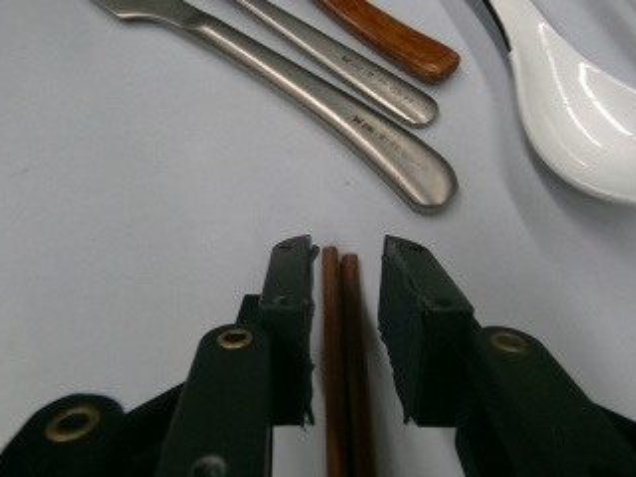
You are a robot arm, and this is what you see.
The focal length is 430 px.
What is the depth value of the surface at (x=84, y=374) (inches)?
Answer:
Roughly 4.5 in
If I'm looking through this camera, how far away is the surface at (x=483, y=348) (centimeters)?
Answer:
Roughly 6.5 cm
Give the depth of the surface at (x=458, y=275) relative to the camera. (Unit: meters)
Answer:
Roughly 0.124 m
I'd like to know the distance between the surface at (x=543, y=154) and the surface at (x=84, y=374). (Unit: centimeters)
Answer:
Roughly 14.1 cm
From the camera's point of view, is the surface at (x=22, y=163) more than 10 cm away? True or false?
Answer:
True
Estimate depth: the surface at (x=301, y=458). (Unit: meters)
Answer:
Roughly 0.107 m
